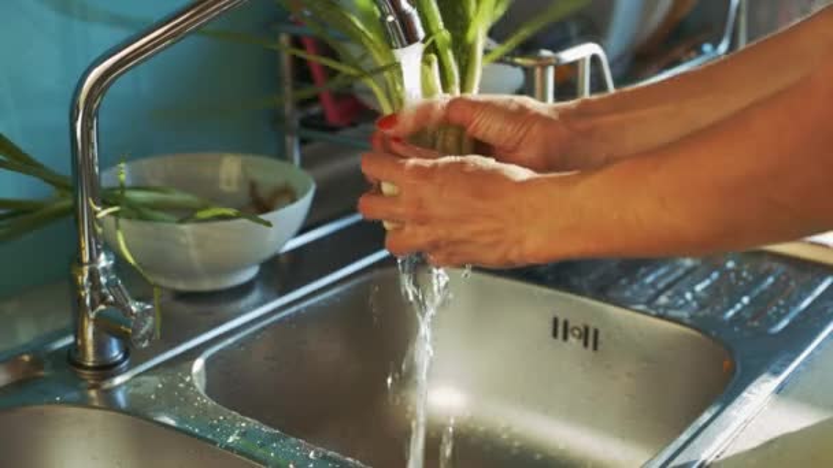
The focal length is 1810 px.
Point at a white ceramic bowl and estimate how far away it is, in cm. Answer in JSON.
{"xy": [208, 238], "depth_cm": 171.7}
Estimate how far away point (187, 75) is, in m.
1.930
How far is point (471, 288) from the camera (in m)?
1.896
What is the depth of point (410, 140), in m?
1.643
